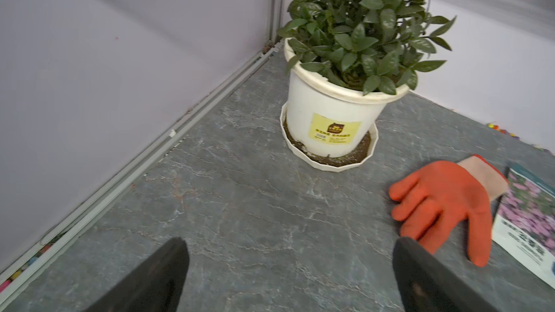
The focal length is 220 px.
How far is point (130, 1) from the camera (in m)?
0.248
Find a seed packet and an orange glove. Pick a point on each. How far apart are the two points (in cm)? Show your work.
Seed packet: pixel (543, 220), depth: about 32.3 cm
Orange glove: pixel (443, 203), depth: about 30.6 cm
Difference in the image plane: about 16.5 cm
Depth difference = 32.3 - 30.6 = 1.7 cm
Total distance = sqrt(difference in the image plane^2 + depth difference^2) = sqrt(16.5^2 + 1.7^2) = 16.6 cm
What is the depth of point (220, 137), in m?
0.346
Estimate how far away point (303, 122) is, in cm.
30.3
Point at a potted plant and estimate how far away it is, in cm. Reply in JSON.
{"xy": [329, 115], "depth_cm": 26.8}
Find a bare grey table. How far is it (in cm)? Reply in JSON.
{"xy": [243, 220], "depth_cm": 27.4}
